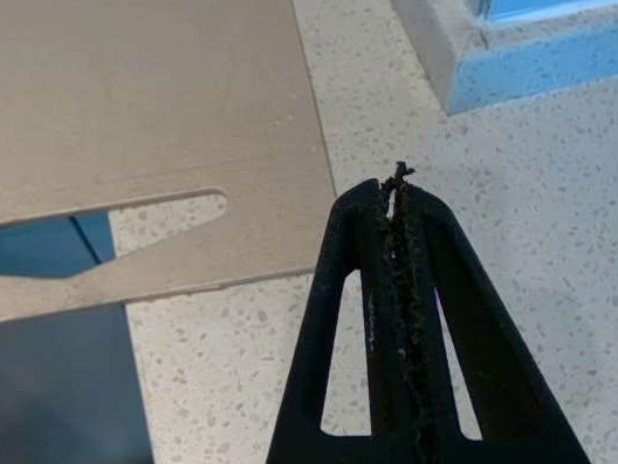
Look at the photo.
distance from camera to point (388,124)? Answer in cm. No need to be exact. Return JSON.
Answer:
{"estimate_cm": 39}
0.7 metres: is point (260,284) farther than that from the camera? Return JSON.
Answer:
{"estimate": false}
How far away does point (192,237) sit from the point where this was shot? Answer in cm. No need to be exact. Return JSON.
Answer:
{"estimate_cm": 36}
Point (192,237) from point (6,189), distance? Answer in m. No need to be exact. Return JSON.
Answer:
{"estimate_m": 0.10}
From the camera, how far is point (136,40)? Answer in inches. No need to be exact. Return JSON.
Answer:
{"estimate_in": 16}
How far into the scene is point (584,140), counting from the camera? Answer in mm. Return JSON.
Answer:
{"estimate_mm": 383}
